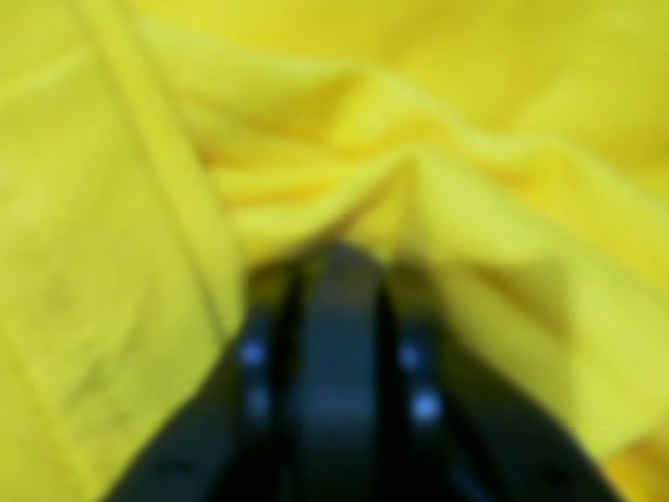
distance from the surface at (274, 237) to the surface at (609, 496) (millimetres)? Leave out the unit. 57
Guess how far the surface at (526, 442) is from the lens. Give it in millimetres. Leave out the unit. 85
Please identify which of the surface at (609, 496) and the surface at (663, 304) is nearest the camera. surface at (609, 496)
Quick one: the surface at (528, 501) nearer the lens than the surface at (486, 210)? yes
